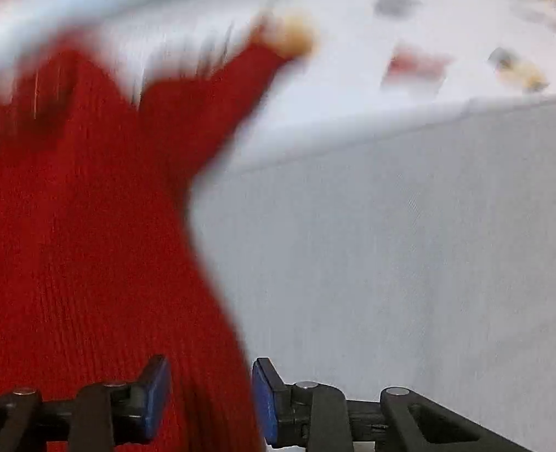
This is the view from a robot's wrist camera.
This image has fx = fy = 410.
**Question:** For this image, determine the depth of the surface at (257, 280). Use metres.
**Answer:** The camera is separated from the surface at (257, 280) by 0.251 m.

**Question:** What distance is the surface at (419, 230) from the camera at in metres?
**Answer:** The surface at (419, 230) appears at a camera distance of 0.265 m.

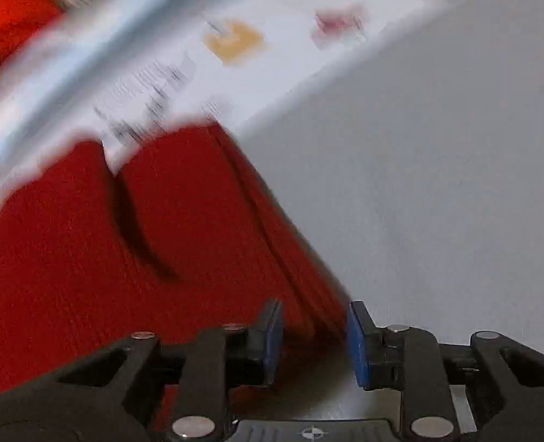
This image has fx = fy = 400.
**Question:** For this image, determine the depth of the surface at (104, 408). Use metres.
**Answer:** The camera is separated from the surface at (104, 408) by 0.062 m.

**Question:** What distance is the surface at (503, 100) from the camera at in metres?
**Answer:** The surface at (503, 100) appears at a camera distance of 0.300 m.

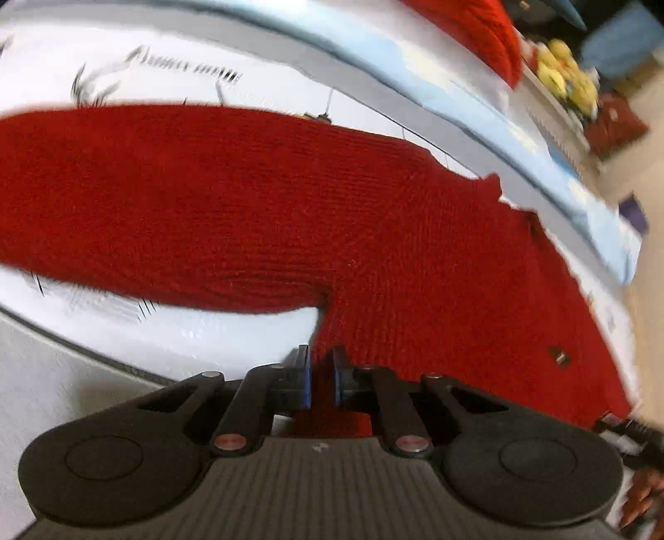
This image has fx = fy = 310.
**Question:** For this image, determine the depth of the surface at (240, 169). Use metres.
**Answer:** The camera is separated from the surface at (240, 169) by 0.163 m.

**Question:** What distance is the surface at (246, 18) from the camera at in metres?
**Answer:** The surface at (246, 18) appears at a camera distance of 0.268 m.

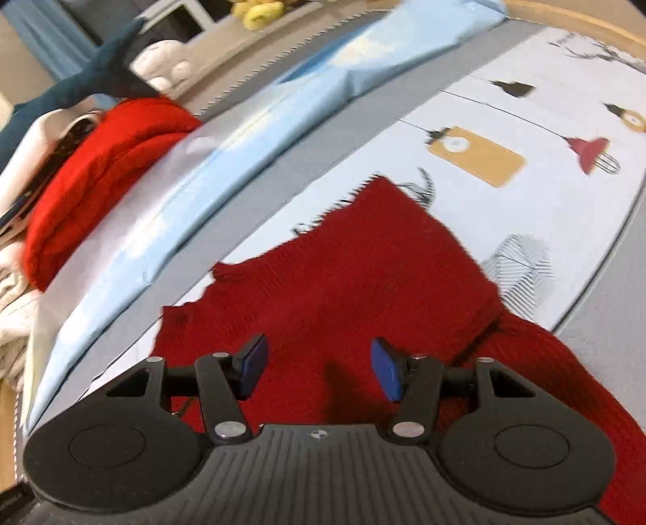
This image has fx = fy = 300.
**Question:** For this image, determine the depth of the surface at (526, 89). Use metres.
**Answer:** The camera is separated from the surface at (526, 89) by 0.321 m.

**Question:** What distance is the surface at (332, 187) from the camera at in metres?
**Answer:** The surface at (332, 187) appears at a camera distance of 0.391 m.

